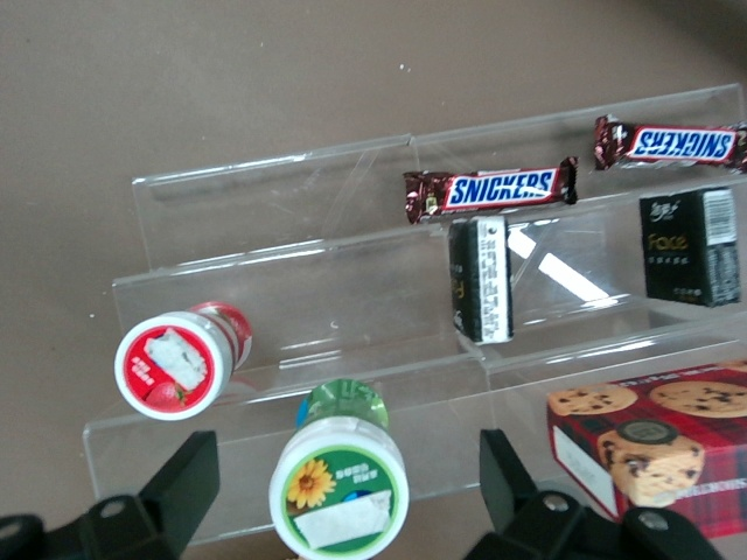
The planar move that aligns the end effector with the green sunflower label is 0.5 cm to the left and 3.0 cm down.
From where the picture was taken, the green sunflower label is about 17.3 cm away.
